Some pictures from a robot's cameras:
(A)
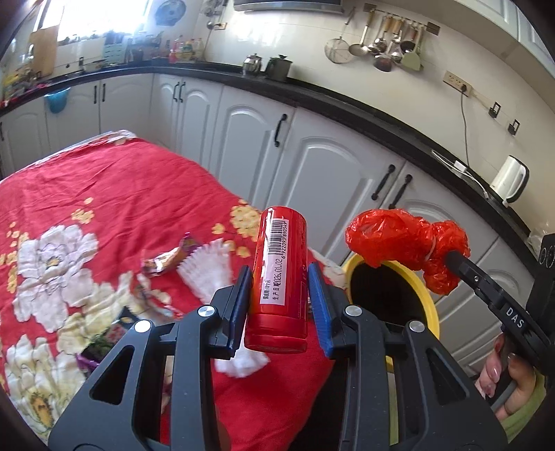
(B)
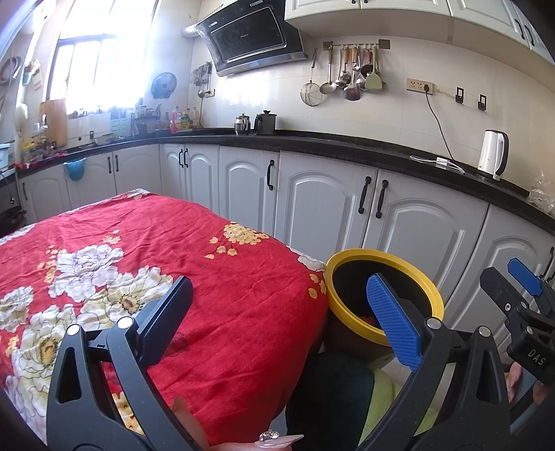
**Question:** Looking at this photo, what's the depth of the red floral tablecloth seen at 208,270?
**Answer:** 31.0 cm.

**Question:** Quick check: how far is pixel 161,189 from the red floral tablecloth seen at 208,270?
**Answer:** 160.9 cm.

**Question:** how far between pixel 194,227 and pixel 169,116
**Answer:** 204.3 cm.

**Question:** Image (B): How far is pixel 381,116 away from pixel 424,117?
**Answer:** 25.7 cm.

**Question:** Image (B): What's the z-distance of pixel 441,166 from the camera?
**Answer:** 49.8 cm.

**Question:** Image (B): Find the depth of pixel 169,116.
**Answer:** 184.6 cm.

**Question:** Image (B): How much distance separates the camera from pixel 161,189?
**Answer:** 161.2 cm.

